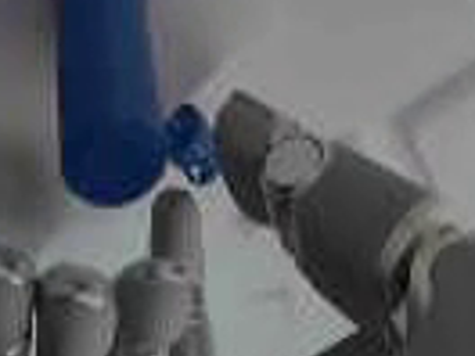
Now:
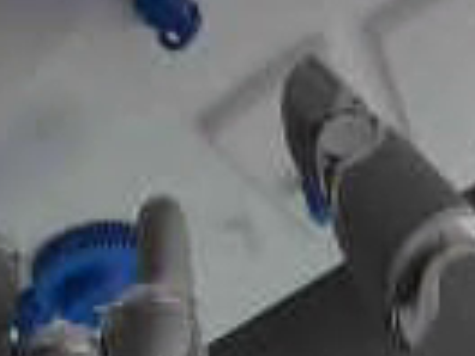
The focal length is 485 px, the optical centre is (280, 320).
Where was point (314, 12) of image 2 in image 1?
[343, 118]
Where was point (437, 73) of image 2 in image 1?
[471, 155]
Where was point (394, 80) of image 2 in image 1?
[427, 166]
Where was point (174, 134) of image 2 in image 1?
[212, 231]
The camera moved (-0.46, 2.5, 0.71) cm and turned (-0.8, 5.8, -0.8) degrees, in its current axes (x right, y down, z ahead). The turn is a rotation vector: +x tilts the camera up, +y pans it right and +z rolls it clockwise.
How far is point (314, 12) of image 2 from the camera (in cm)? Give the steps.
Match in image 1: (343, 118)
Lens distortion: too large to triangulate
Estimated depth: about 14.4 cm
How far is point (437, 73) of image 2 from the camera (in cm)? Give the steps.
Match in image 1: (471, 155)
Lens distortion: too large to triangulate
Estimated depth: about 17.9 cm
